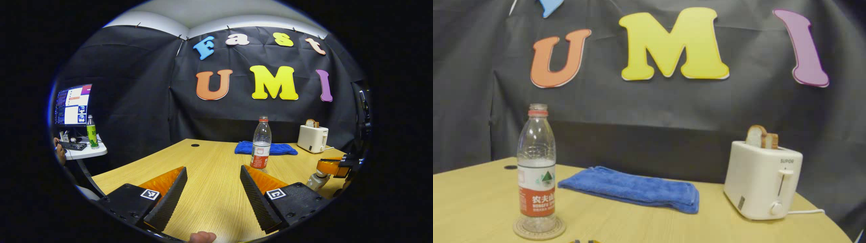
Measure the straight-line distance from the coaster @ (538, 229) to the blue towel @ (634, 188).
0.272 meters
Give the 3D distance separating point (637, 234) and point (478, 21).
1.363 meters
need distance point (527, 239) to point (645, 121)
0.520 meters
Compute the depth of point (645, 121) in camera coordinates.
0.675 meters
